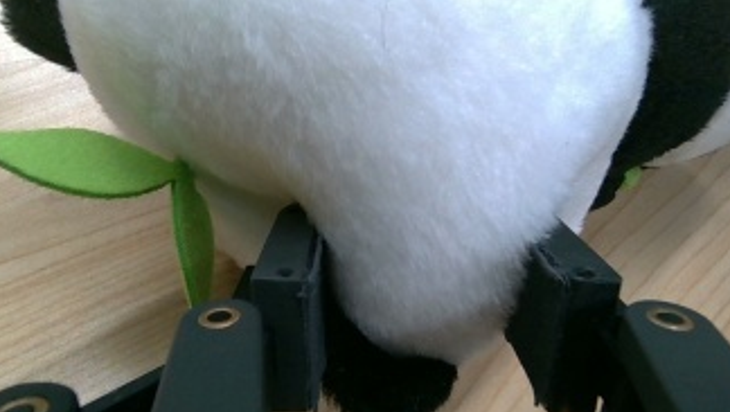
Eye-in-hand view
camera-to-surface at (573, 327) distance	7 centimetres
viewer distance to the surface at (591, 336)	7 centimetres
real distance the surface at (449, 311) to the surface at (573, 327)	2 centimetres
